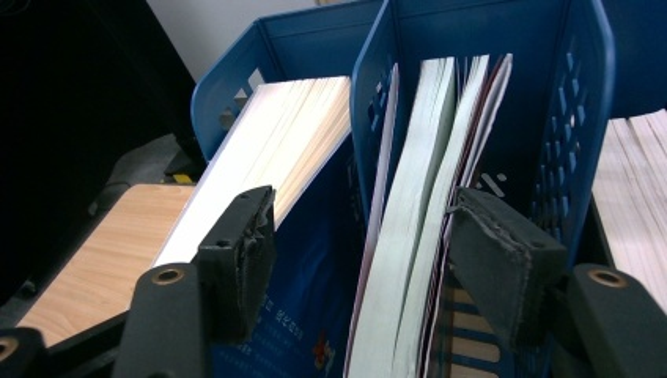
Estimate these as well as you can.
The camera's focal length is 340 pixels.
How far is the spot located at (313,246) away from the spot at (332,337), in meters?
0.076
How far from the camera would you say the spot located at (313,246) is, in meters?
0.171
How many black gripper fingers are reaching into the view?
Two fingers
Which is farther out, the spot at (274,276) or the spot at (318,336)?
spot at (318,336)
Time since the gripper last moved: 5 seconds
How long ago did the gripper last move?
5 seconds
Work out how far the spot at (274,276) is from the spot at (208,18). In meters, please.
1.573
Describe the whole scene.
A black two-fingered gripper reaches toward blue plastic holders with books and papers standing in them. More pale pages are visible at the right edge, and a light wooden surface is at the lower left. The area at the upper left is dark.
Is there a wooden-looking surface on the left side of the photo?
Yes, a light wood-coloured surface is visible on the left.
